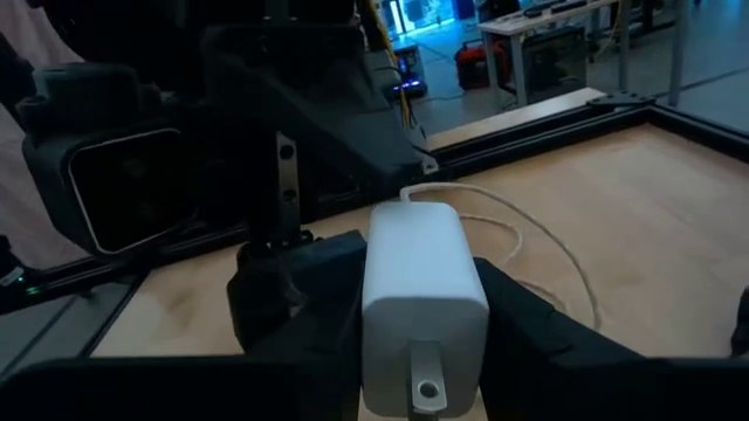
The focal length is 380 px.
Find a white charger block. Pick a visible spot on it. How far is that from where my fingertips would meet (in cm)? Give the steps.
Where the fingertips would meet: at (415, 276), depth ≈ 10.9 cm
White charger block: at (425, 305), depth ≈ 6.7 cm
Forward = object depth - fingertip depth = 6.7 - 10.9 = -4.2 cm
Right of the fingertips ≈ -0.2 cm
Down from the fingertips ≈ -0.2 cm
Straight-line distance = √(forward² + right² + down²) = √((-4.2)² + (-0.2)² + (-0.2)²) = 4.2 cm
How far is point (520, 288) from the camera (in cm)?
8.5
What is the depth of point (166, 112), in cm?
14.9
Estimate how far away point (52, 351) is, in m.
1.97
